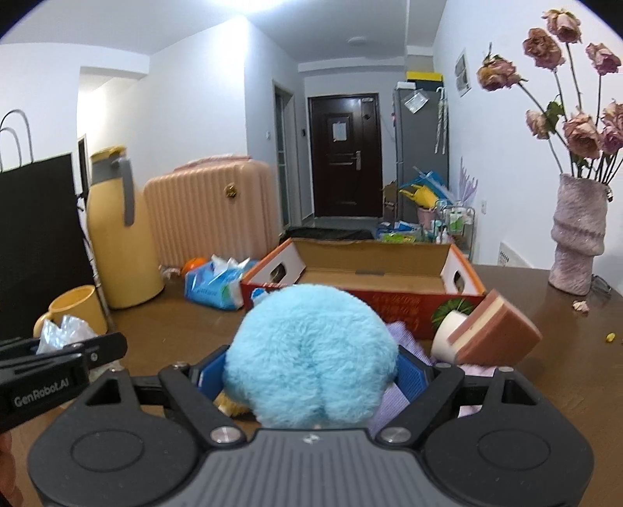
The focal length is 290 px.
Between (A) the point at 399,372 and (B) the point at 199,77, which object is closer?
(A) the point at 399,372

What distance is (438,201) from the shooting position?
7.063 feet

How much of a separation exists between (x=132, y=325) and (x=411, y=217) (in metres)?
2.958

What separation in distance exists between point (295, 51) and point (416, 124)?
2226mm

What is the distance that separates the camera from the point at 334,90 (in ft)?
13.007

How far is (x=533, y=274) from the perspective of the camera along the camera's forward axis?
52.9 centimetres

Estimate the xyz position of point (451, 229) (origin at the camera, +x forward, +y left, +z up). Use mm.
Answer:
(1825, -969, 354)

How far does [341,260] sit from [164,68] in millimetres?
3514

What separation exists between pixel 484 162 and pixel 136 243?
6.353ft

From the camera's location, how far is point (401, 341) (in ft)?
0.926

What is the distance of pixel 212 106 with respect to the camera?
247.9cm

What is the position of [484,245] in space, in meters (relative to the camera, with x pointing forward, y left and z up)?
(1.622, -1.111, 0.226)

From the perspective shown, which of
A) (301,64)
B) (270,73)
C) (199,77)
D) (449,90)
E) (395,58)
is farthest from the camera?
(301,64)

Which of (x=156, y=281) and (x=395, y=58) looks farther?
(x=395, y=58)

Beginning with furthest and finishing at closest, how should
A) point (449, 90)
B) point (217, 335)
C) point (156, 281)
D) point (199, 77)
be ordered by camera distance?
point (199, 77) > point (449, 90) > point (156, 281) > point (217, 335)

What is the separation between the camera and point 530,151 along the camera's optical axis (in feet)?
2.930

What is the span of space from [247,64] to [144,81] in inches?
56.52

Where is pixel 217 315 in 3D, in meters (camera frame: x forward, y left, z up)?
(0.454, 0.154, -0.057)

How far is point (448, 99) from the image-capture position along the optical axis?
2244 mm

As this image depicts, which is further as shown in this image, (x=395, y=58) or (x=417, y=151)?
(x=395, y=58)

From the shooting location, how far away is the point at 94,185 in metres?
0.411

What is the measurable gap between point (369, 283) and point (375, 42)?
399.7 cm

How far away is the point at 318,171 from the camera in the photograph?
4635 millimetres
